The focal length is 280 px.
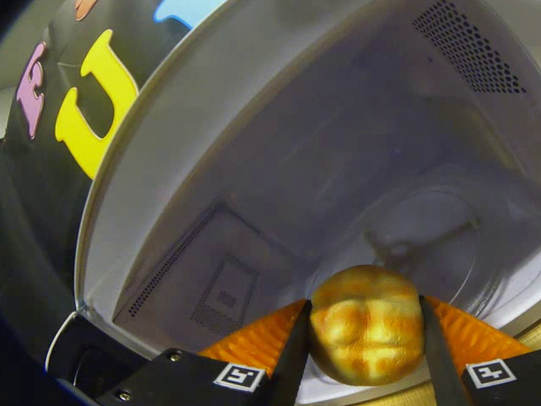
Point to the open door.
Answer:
(88, 363)

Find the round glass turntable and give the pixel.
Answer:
[442,232]

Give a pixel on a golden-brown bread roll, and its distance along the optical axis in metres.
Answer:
[366, 325], 0.103 metres

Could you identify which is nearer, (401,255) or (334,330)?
(334,330)

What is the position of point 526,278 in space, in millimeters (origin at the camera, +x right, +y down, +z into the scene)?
(130, 51, 95)

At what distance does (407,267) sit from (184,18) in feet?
1.839

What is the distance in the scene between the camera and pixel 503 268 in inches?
4.47

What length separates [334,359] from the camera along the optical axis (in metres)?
0.103

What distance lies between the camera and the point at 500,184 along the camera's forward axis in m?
0.149

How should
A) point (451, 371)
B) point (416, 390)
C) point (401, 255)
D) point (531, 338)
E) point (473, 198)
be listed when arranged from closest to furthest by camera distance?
point (451, 371) → point (531, 338) → point (416, 390) → point (473, 198) → point (401, 255)

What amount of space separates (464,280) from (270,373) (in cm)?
13.6

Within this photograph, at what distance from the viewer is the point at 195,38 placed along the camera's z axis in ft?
0.243

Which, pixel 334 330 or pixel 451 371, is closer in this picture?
pixel 451 371

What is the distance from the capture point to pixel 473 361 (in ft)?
0.190

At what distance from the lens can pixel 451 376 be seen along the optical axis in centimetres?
5.6

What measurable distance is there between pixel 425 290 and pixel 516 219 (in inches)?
3.32

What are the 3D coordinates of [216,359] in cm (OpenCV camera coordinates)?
(-2.6, 6.4, 8.6)

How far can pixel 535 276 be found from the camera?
90mm

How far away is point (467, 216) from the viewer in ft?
0.539
